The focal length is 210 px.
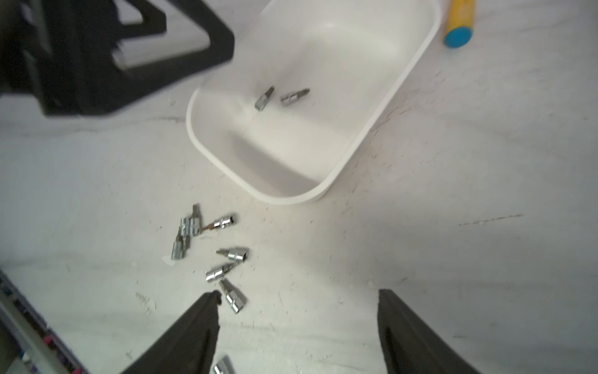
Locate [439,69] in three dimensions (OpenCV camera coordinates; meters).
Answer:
(0.166, -0.122, 0.242)

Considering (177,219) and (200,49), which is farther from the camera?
(177,219)

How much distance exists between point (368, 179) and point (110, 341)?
319 millimetres

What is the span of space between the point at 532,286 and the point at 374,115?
18.8 centimetres

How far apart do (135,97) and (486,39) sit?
349 millimetres

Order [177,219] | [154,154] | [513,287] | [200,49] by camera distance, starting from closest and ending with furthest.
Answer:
[200,49], [513,287], [177,219], [154,154]

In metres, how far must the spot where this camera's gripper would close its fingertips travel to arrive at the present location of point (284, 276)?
0.12

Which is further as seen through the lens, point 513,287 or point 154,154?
point 154,154

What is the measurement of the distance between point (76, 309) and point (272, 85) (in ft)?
1.11

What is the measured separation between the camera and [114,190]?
0.28 meters

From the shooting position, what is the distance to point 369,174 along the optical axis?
0.22 meters

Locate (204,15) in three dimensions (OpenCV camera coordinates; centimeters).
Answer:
(-4.5, -7.7, 10.3)

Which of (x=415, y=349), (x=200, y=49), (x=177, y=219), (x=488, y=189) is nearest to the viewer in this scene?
(x=415, y=349)

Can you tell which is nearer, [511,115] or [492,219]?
[492,219]

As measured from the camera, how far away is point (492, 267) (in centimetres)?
18.3

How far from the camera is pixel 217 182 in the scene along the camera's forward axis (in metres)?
0.25

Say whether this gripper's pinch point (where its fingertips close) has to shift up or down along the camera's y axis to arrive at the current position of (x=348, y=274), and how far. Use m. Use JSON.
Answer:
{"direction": "down", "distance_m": 0.031}

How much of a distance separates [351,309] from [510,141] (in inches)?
8.64

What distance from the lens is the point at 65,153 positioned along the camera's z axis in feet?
1.03

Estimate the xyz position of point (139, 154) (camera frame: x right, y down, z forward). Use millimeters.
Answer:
(-216, -37, 289)

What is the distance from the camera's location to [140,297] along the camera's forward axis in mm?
231

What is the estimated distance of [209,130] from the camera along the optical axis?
22.8 cm

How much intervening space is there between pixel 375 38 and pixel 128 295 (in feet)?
1.32

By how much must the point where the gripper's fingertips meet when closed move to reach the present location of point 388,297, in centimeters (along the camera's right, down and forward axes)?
(3.8, -0.7, -1.0)

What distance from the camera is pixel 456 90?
0.23 meters

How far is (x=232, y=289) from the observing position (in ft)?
0.71

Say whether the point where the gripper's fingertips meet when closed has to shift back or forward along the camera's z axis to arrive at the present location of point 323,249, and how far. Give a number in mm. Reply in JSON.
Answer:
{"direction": "forward", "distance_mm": 116}
